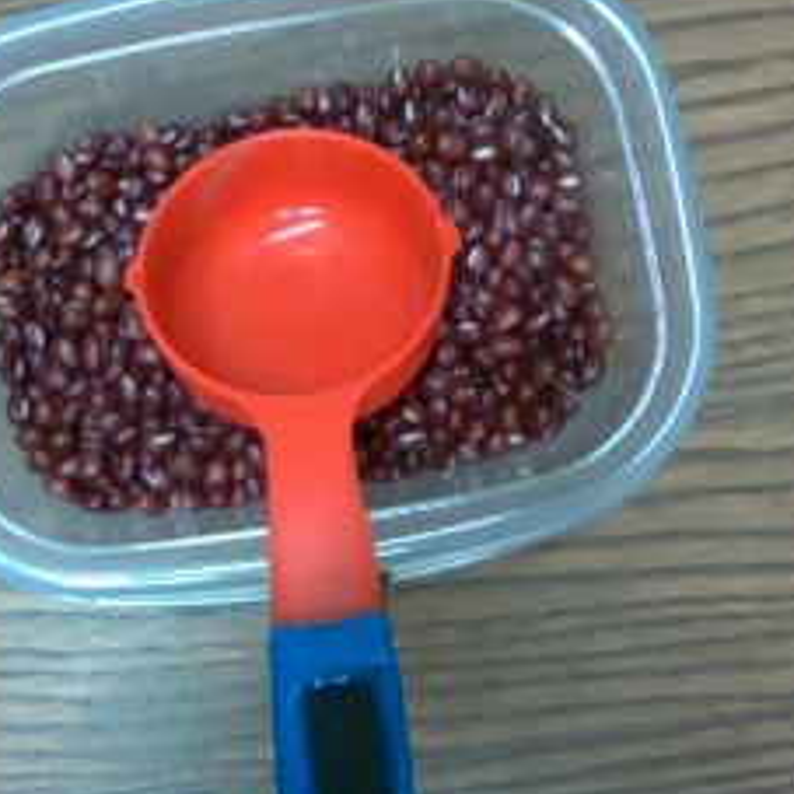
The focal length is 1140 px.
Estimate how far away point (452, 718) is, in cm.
27.6
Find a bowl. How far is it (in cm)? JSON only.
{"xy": [197, 43], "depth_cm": 22.9}
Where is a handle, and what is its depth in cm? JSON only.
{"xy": [323, 526], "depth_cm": 20.6}
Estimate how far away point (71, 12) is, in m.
0.217
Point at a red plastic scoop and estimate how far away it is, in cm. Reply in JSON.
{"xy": [299, 246], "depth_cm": 25.4}
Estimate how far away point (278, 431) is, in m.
0.214
